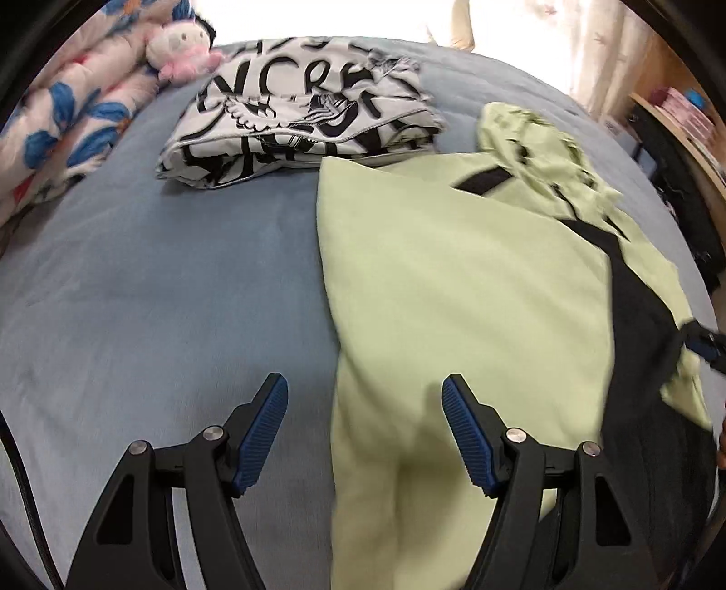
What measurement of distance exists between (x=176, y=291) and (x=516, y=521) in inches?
8.97

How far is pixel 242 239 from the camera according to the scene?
20.6 cm

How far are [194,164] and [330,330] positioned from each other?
216 mm

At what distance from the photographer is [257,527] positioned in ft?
0.359

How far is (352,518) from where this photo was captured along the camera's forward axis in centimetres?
11.1

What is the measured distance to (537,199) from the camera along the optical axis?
0.811 ft

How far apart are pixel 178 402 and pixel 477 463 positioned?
0.165m

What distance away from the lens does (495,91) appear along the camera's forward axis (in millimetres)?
416

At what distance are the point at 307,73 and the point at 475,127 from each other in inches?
9.83

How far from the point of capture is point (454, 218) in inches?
7.91

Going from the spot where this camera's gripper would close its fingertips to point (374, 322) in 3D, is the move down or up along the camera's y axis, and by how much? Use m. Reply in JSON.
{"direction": "up", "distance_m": 0.026}

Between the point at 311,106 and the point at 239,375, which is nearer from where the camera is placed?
the point at 239,375

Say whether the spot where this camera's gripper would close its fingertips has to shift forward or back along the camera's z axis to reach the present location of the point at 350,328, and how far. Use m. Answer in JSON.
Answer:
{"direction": "forward", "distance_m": 0.025}

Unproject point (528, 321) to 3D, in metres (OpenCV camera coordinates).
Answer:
(0.114, 0.010, 0.166)

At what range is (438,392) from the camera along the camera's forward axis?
0.141 meters

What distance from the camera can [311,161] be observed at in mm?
244

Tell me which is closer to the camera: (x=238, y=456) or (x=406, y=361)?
(x=238, y=456)

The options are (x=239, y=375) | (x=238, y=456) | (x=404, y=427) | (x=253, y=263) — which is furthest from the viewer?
(x=253, y=263)

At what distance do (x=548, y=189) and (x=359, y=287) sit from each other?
27.6 centimetres

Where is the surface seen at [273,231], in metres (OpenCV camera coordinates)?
(-0.071, -0.062, 0.213)

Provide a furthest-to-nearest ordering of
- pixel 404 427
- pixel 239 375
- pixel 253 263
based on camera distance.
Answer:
1. pixel 253 263
2. pixel 239 375
3. pixel 404 427

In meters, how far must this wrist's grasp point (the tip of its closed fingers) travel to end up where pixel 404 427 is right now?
0.034

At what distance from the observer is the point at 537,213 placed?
0.239m

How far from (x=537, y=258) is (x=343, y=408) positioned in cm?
18.7

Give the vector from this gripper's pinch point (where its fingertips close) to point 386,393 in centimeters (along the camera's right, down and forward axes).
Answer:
(1.3, 1.0, 0.9)

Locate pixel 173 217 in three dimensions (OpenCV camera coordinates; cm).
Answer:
(-17.9, -8.5, 21.2)
